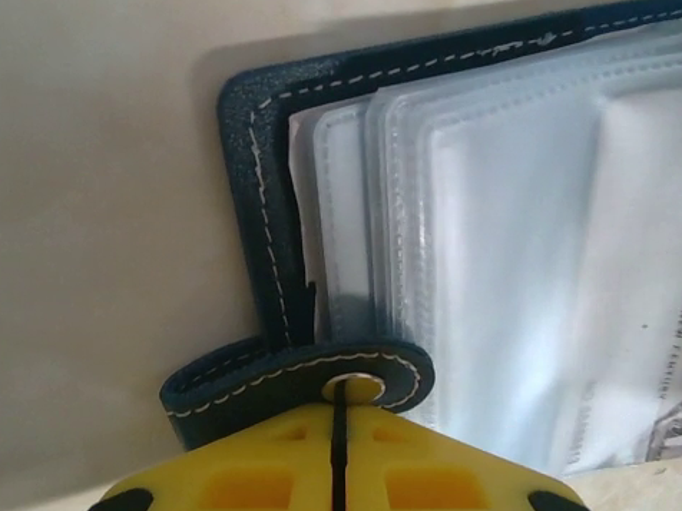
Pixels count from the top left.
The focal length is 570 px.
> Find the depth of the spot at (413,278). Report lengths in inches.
Approx. 3.1 inches
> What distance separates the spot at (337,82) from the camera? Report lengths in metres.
Approx. 0.072 metres
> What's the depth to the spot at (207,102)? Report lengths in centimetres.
Approx. 7.1 centimetres
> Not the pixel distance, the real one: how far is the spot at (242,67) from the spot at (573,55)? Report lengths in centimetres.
Approx. 4.7 centimetres
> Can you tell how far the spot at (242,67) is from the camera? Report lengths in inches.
Approx. 2.8 inches
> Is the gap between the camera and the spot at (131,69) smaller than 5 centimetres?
No
